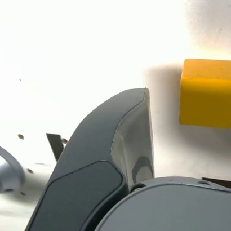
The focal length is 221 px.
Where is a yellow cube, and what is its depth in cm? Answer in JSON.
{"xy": [209, 92], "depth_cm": 15.3}
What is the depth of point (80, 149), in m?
0.080
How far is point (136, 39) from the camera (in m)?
0.186
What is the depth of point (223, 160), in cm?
23.4
